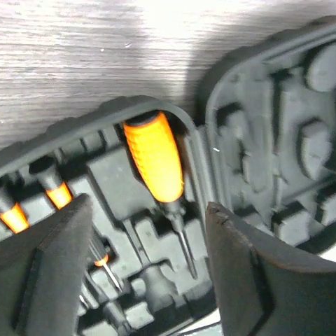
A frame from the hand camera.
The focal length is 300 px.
Between the surface at (331, 16) and the surface at (321, 168), how far is it in cm? Answer: Around 13.0 cm, point to point.
The large orange-handled screwdriver at pixel (155, 158) further away than the surface at (331, 16)? Return a boolean. Answer: False
How long would a straight line from the large orange-handled screwdriver at pixel (155, 158) to the surface at (61, 84) be in cm? Answer: 6.8 cm or so.
Is it the surface at (61, 84) or the surface at (173, 287) that's closer to the camera? Answer: The surface at (61, 84) sits closer.
Which of the two, the surface at (55, 16) or the surface at (169, 247), is further from the camera? Answer: The surface at (169, 247) lies farther out.
Depth estimate for the surface at (321, 168), please. [cm] Answer: Its depth is about 28.2 cm.
